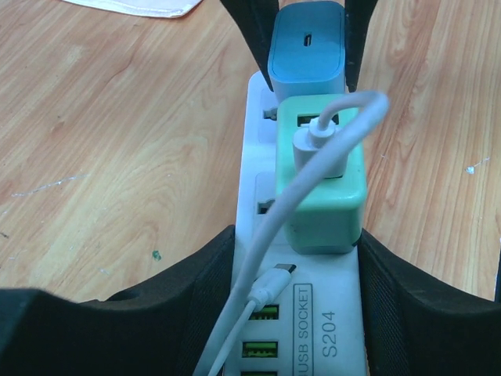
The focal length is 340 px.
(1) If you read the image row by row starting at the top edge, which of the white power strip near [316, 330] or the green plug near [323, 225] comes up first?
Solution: the green plug
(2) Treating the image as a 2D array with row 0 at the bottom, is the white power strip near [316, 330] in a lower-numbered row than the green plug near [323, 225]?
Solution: yes
